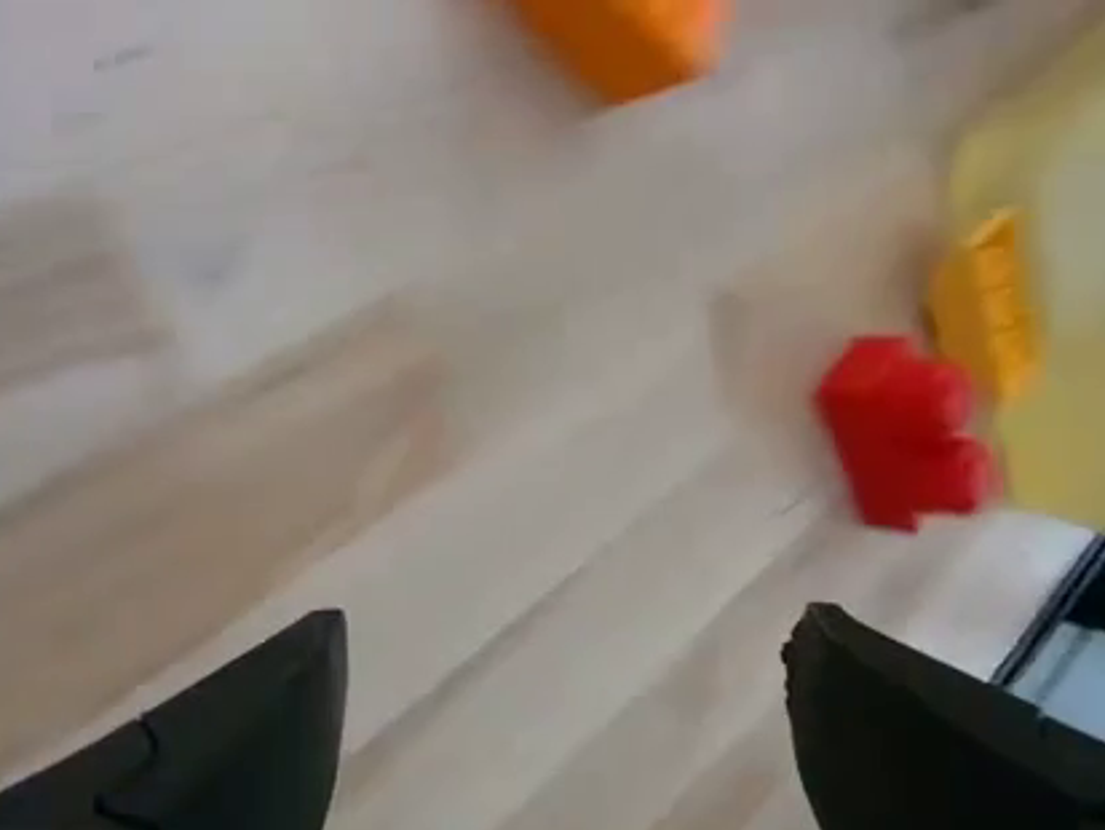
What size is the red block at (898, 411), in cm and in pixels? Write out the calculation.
Actual size: about 6.1 cm
Opposite edges: (875, 338), (930, 512)
Size in pixels = sqrt((930 - 875)^2 + (512 - 338)^2) = 182 px
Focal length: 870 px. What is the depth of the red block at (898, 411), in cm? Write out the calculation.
Distance = focal length * actual size / size in pixels = 870 * 6.1 / 182 = 29.2 cm
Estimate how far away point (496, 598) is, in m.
0.216
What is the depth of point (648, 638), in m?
0.251
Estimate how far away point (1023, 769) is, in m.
0.064
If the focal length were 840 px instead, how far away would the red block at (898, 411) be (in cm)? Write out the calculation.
Distance = focal length * actual size / size in pixels = 840 * 6.1 / 182 = 28.2 cm
